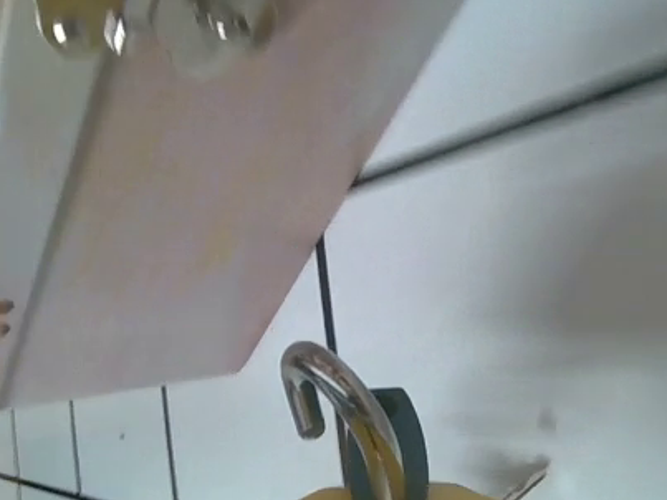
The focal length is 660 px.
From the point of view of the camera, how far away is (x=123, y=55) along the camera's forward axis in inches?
4.31

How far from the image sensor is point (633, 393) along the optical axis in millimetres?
112

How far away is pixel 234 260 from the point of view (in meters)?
0.165

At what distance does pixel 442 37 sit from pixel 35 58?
0.270 ft

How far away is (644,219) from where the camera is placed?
11.1cm

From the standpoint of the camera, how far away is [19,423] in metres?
0.384

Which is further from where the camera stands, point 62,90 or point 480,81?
point 480,81

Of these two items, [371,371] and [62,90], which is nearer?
[62,90]

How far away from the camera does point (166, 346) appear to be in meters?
0.179

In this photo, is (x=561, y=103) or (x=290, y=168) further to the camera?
(x=290, y=168)

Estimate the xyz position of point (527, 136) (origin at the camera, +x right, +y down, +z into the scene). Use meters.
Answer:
(0.039, -0.022, 0.129)

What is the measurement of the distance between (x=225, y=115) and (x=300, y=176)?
0.096 ft

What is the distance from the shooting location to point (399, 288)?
155 mm

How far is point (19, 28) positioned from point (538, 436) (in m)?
0.114

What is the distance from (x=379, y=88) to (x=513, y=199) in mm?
39

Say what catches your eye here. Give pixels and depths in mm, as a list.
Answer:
- padlock [393,499]: 94 mm

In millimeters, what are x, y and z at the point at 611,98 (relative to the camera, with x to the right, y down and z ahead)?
(50, -27, 115)

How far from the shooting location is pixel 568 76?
122 mm
